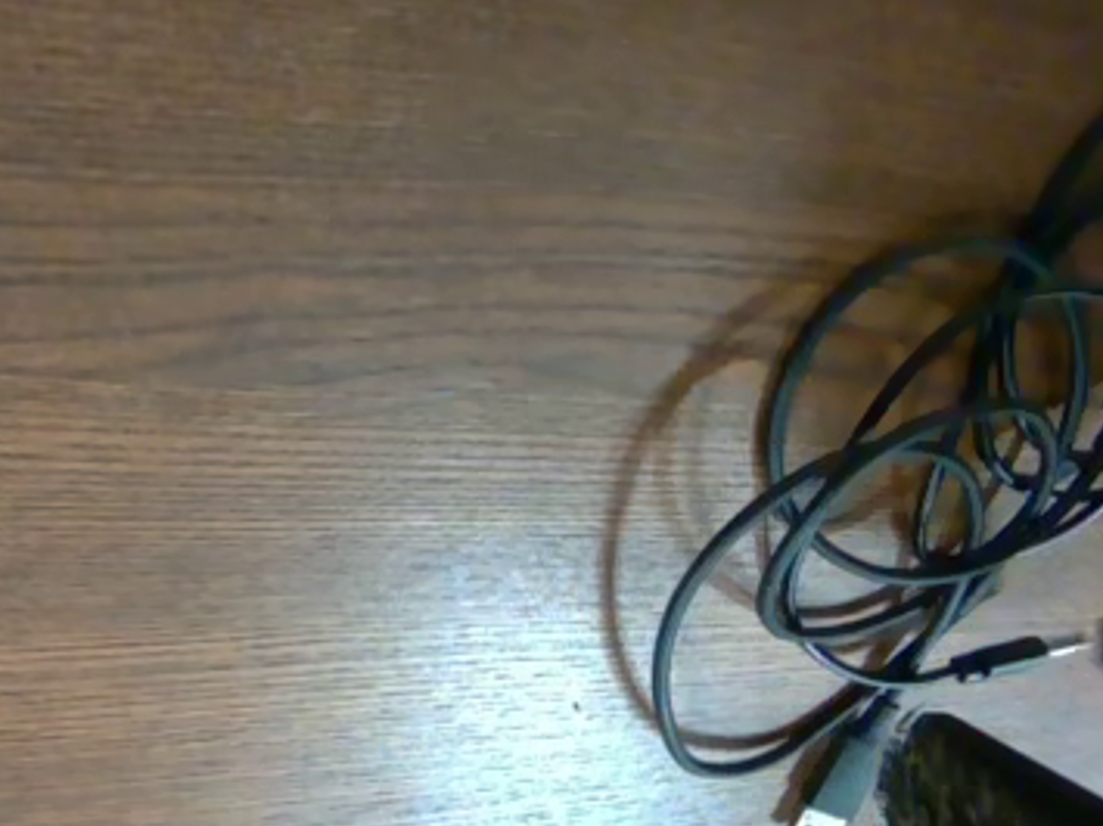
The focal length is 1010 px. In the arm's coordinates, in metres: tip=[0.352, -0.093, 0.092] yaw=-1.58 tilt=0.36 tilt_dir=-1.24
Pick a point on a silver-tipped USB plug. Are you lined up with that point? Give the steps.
Silver-tipped USB plug: at (824, 821)
Spot straight below the gripper: (240, 405)
Offset right in the image ~ 0.161 m
Offset up in the image ~ -0.148 m
Image right, in the arm's axes = (cos(yaw), sin(yaw)) = (cos(-1.58), sin(-1.58)) = (-0.009, -1.000)
Image up, in the arm's axes = (-sin(yaw), cos(yaw)) = (1.000, -0.009)
Move = offset right * image right + offset up * image up = 0.161 * (-0.009, -1.000) + (-0.148) * (1.000, -0.009) = (-0.149, -0.160) m
Goal = tip + move = (0.352, -0.093) + (-0.149, -0.160) = (0.203, -0.253) m
Distance to move = sqrt((-0.149)**2 + (-0.160)**2) = 0.219 m
Lined up (within 0.02 m)? 0.219 >= 0.02, so no
